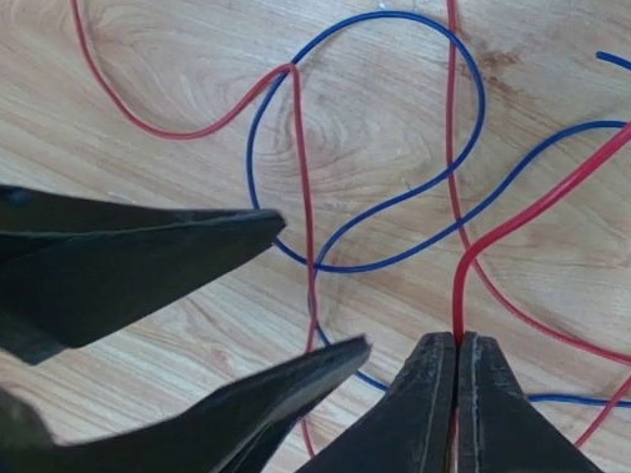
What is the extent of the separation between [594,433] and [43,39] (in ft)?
0.764

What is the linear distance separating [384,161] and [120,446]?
0.131 metres

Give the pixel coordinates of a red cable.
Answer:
[460,291]

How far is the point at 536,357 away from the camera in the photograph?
243mm

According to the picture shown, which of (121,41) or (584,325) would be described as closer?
(584,325)

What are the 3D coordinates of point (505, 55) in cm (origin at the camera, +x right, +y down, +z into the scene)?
(5.5, -5.2, 22.7)

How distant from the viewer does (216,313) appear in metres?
0.299

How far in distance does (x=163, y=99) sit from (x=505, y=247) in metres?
0.128

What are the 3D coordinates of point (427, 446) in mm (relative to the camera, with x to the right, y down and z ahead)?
(13, 24, 89)

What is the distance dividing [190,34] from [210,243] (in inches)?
3.53

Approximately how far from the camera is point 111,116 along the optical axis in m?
0.299

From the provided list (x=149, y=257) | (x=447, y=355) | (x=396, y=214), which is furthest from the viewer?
(x=396, y=214)

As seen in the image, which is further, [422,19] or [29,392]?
[29,392]

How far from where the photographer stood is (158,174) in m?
0.296

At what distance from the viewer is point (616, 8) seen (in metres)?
0.209

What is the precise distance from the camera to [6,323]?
20.0 cm

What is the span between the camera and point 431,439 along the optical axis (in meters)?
0.092

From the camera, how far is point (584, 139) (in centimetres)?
22.1
